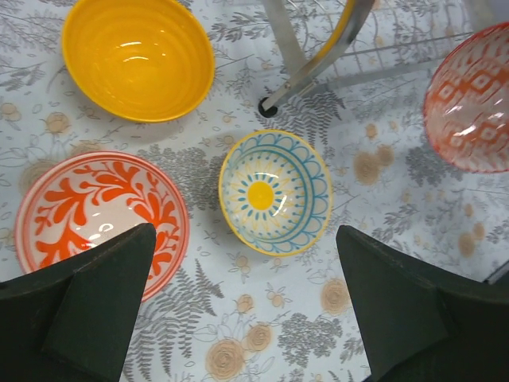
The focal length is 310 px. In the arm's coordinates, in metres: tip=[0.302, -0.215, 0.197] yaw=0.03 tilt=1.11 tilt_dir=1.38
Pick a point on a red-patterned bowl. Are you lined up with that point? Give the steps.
Red-patterned bowl: at (94, 195)
Spot straight below the gripper: (191, 240)
Error right in the image ≈ -0.074 m
Error up in the image ≈ 0.035 m
Image right, in the arm's axes = (cos(yaw), sin(yaw)) = (cos(0.03), sin(0.03)) = (1.000, 0.030)
Image up, in the arm's axes = (-sin(yaw), cos(yaw)) = (-0.030, 1.000)
Move = error right * image right + error up * image up = -0.074 * (1.000, 0.030) + 0.035 * (-0.030, 1.000) = (-0.075, 0.033) m
Goal = tip + move = (0.302, -0.215) + (-0.075, 0.033) = (0.227, -0.182) m
Distance to move = sqrt((-0.075)^2 + 0.033^2) = 0.082 m
Lined up (within 0.02 m)? 0.082 >= 0.02, so no
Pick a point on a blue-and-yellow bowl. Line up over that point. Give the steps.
Blue-and-yellow bowl: at (274, 179)
Spot straight below the gripper: (191, 240)
Error right in the image ≈ 0.104 m
Error up in the image ≈ 0.071 m
Image right, in the arm's axes = (cos(yaw), sin(yaw)) = (cos(0.03), sin(0.03)) = (1.000, 0.030)
Image up, in the arm's axes = (-sin(yaw), cos(yaw)) = (-0.030, 1.000)
Move = error right * image right + error up * image up = 0.104 * (1.000, 0.030) + 0.071 * (-0.030, 1.000) = (0.102, 0.074) m
Goal = tip + move = (0.302, -0.215) + (0.102, 0.074) = (0.404, -0.141) m
Distance to move = sqrt(0.102^2 + 0.074^2) = 0.126 m
Already lined up (within 0.02 m)? 0.126 >= 0.02, so no
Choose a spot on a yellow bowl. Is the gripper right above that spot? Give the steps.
Yellow bowl: at (138, 56)
Spot straight below the gripper: (191, 240)
Error right in the image ≈ -0.049 m
Error up in the image ≈ 0.178 m
Image right, in the arm's axes = (cos(yaw), sin(yaw)) = (cos(0.03), sin(0.03)) = (1.000, 0.030)
Image up, in the arm's axes = (-sin(yaw), cos(yaw)) = (-0.030, 1.000)
Move = error right * image right + error up * image up = -0.049 * (1.000, 0.030) + 0.178 * (-0.030, 1.000) = (-0.054, 0.177) m
Goal = tip + move = (0.302, -0.215) + (-0.054, 0.177) = (0.248, -0.038) m
Distance to move = sqrt((-0.054)^2 + 0.177^2) = 0.185 m
Lined up (within 0.02 m)? 0.185 >= 0.02, so no
